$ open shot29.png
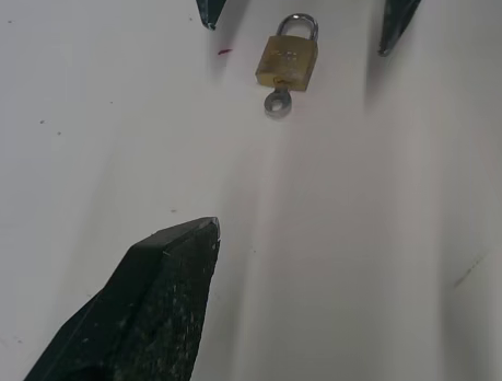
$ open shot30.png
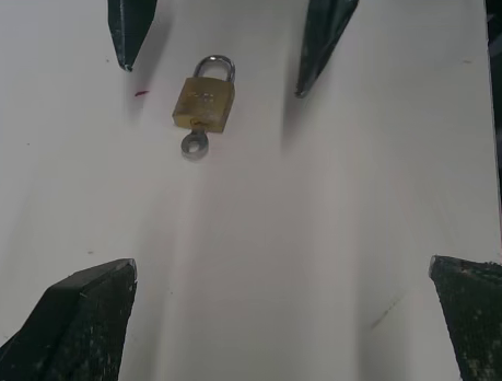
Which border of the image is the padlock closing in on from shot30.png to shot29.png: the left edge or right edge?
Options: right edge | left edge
right edge
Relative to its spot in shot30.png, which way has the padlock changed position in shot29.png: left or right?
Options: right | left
right
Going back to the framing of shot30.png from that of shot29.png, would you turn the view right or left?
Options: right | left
right
